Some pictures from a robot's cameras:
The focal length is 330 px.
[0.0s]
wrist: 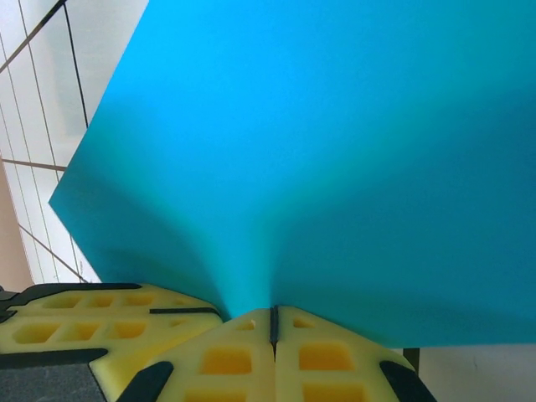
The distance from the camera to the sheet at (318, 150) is 2.9 inches.
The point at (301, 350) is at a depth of 2.7 inches.
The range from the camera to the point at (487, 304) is 2.4 inches.
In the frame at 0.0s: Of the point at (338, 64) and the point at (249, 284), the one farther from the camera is the point at (249, 284).
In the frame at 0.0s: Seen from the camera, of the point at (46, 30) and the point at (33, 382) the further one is the point at (46, 30).
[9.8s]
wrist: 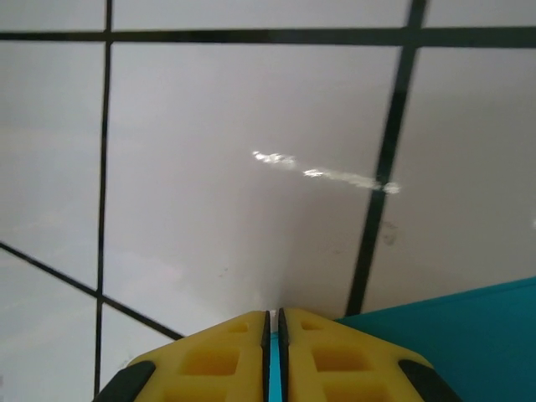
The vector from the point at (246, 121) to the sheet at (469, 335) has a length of 3.0 inches.
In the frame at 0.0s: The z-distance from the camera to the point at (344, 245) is 3.0 inches.
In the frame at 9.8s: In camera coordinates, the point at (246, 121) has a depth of 3.7 inches.
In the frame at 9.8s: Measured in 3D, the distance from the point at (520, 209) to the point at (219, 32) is 3.4 inches.
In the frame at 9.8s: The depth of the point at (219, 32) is 3.7 inches.
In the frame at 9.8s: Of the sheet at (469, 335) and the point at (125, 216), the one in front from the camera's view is the sheet at (469, 335).
